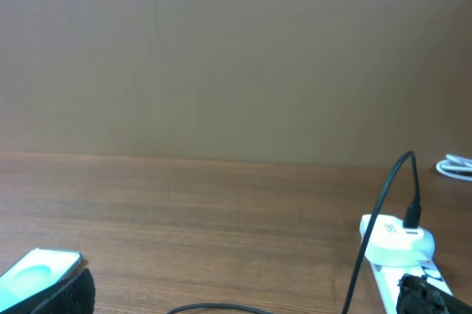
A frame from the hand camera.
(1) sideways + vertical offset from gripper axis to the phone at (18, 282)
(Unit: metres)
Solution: left: 0.243 meters, down: 0.170 meters
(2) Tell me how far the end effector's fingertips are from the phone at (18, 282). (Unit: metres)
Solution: 0.346 meters
